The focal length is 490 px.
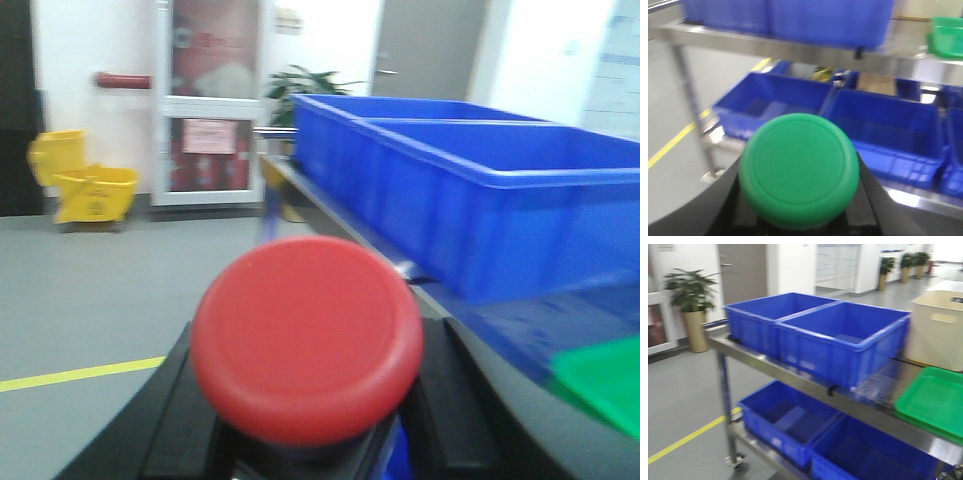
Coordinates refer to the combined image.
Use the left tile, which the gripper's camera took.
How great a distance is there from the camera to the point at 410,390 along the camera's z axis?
92mm

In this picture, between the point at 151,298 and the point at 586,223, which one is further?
the point at 151,298

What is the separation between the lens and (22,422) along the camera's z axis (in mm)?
1588

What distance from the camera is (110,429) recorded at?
0.268ft

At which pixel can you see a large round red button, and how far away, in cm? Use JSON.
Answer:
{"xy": [307, 335], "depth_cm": 8.4}

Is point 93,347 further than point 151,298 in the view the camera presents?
No

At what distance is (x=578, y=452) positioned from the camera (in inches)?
2.59

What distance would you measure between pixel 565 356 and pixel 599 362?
0.104 feet

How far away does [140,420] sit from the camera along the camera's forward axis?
0.08m

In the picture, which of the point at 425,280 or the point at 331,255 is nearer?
the point at 331,255

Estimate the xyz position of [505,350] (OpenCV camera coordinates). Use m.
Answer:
(0.190, 0.128, 0.503)

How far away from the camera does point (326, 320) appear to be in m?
0.09

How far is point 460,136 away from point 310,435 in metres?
0.92

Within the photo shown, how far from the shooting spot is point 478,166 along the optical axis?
561mm

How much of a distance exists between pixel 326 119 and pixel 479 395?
901 millimetres

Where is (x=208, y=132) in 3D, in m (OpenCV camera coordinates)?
(-0.724, -0.607, 3.277)

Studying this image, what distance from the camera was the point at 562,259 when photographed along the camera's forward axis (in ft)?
2.06

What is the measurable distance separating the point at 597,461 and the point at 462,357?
32 mm
